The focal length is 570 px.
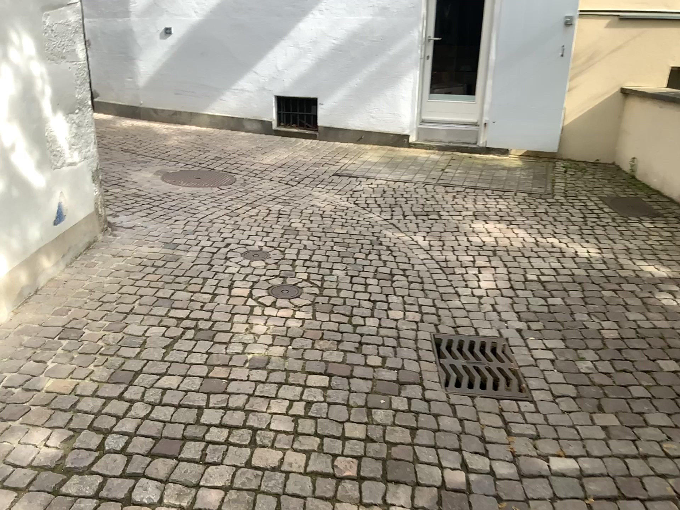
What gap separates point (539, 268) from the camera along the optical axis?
382 cm

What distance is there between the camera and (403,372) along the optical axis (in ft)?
8.61

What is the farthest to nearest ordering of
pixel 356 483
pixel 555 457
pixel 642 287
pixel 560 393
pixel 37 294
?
1. pixel 642 287
2. pixel 37 294
3. pixel 560 393
4. pixel 555 457
5. pixel 356 483

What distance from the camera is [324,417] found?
227 centimetres

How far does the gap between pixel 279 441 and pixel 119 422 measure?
0.62 meters

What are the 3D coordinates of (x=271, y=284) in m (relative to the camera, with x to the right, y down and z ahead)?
(-0.38, 0.18, 3.44)

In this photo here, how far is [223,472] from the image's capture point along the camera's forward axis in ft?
6.39

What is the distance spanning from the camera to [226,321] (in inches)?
117

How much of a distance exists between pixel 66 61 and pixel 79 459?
93.8 inches

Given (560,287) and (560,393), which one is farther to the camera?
(560,287)

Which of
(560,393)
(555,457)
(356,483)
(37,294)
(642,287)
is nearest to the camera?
(356,483)

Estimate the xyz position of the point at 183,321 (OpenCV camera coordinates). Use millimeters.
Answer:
(-786, 344, 2945)

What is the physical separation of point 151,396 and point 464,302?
186 centimetres

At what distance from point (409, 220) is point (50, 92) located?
2.78 metres

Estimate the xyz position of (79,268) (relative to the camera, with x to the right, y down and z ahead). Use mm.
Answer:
(-1567, 80, 3482)

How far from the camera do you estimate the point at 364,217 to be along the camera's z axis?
475 centimetres

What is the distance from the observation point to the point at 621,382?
2588mm

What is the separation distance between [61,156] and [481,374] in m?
2.64

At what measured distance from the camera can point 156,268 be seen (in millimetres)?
3566

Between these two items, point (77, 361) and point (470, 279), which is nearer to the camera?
point (77, 361)

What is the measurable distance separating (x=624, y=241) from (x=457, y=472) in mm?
2989

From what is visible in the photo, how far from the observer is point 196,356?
104 inches
